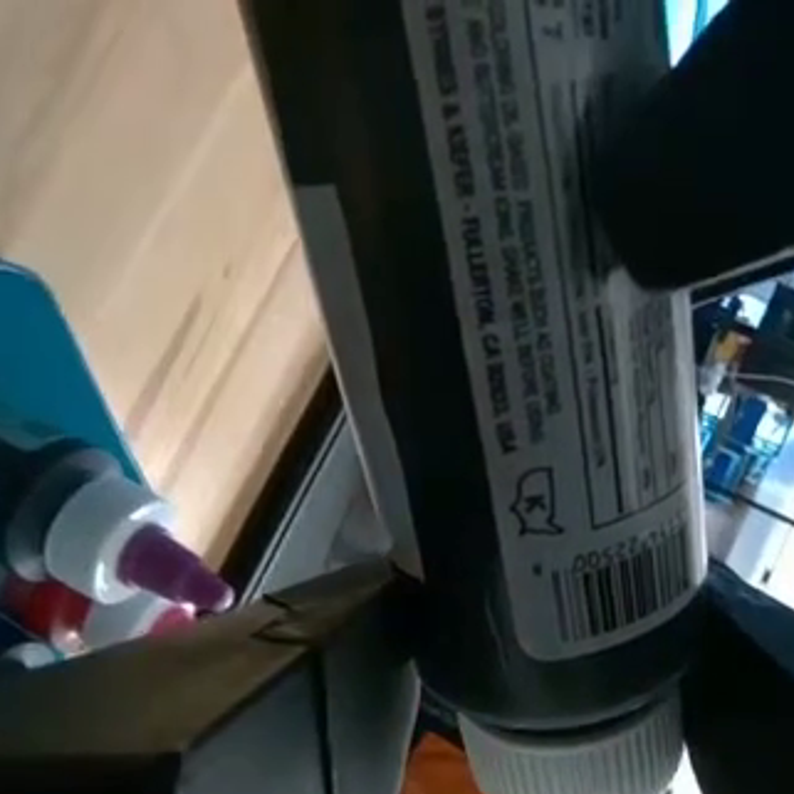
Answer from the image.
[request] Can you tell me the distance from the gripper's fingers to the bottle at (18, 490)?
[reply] 12.4 cm.
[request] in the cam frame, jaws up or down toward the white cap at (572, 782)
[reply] Down.
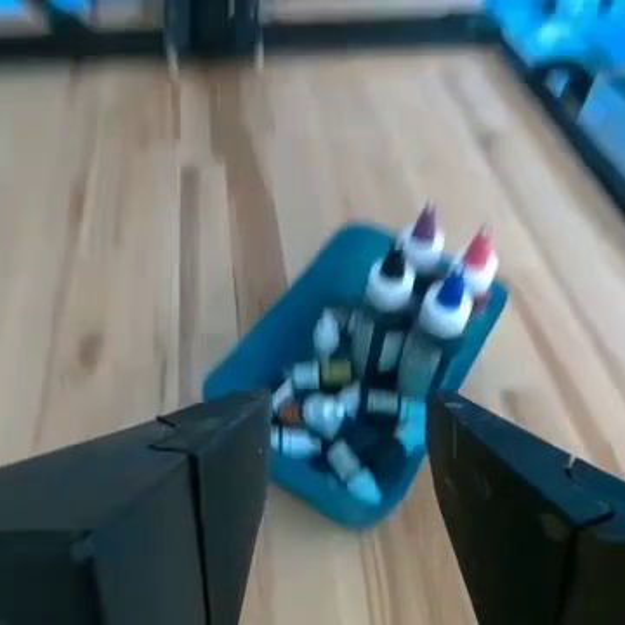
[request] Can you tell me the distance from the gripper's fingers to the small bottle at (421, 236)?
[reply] 25.4 cm.
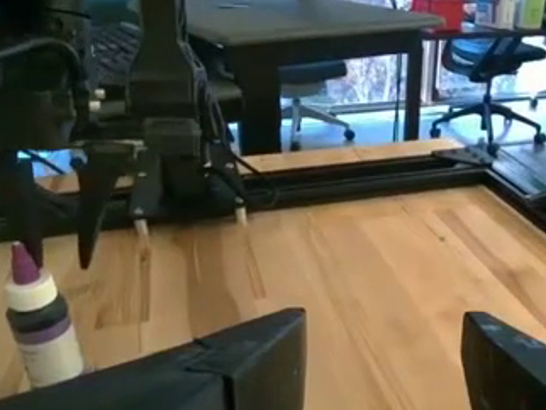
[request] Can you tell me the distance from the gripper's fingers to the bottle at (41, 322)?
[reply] 30.2 cm.
